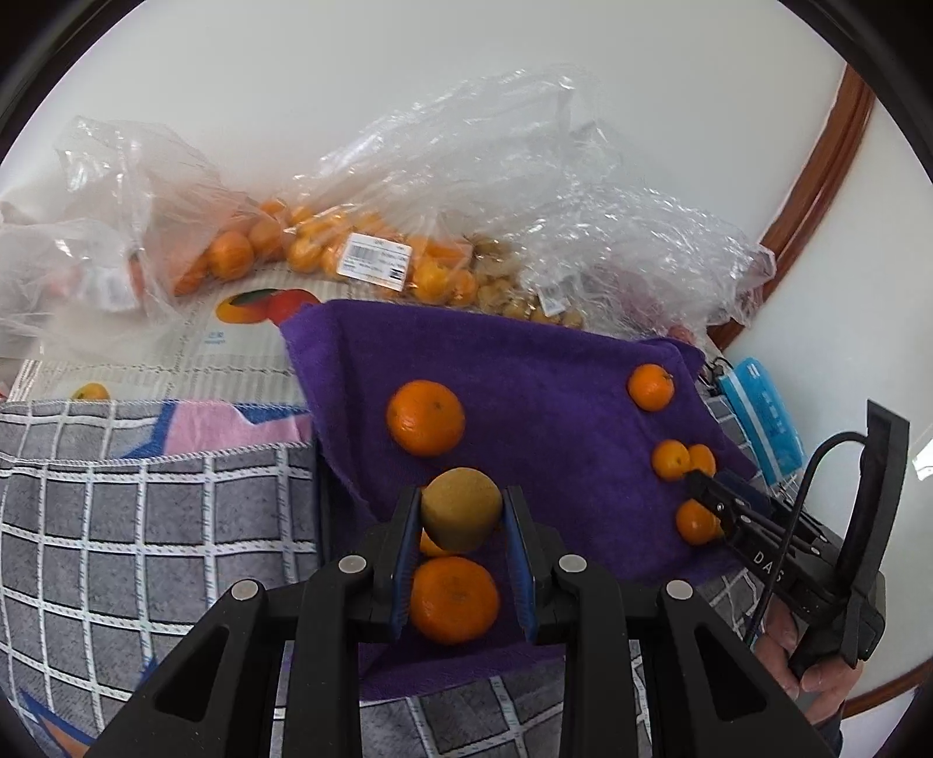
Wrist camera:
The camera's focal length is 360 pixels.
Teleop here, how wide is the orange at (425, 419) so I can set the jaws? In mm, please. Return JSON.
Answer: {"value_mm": 41}
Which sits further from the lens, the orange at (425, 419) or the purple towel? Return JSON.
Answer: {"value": "purple towel"}
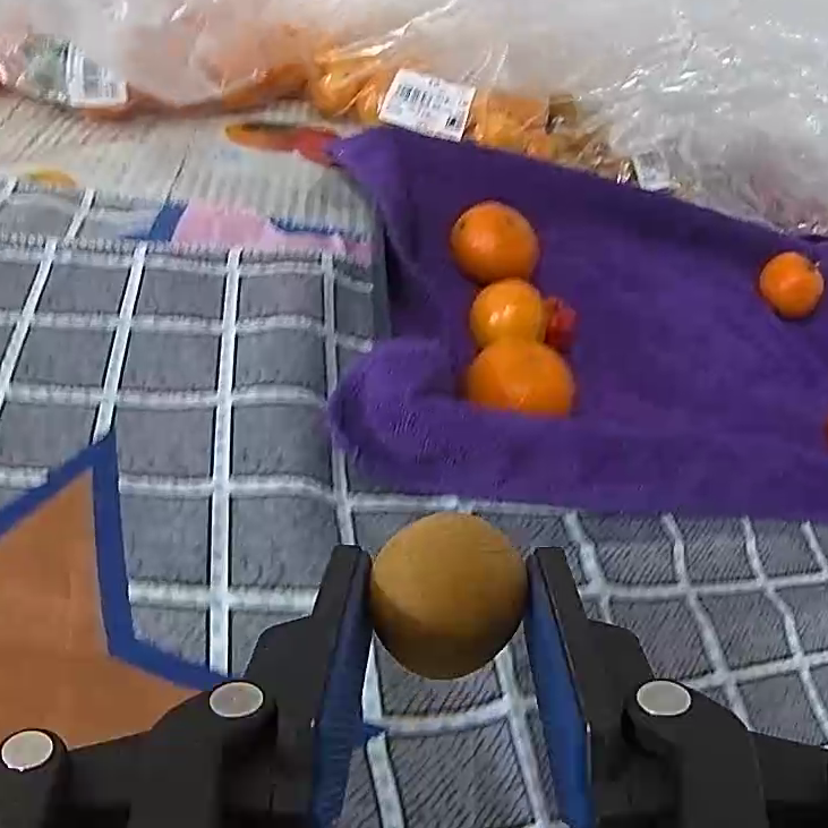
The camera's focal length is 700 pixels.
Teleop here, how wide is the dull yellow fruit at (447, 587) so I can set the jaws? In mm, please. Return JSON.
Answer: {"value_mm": 27}
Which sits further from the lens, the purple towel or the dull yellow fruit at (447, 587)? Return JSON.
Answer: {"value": "purple towel"}
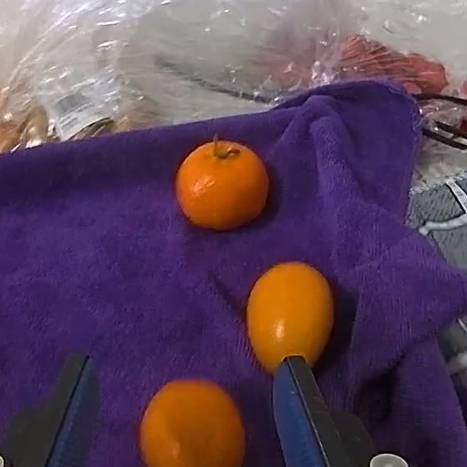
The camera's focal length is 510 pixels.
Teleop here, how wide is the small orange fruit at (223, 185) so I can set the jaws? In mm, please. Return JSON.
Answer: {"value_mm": 43}
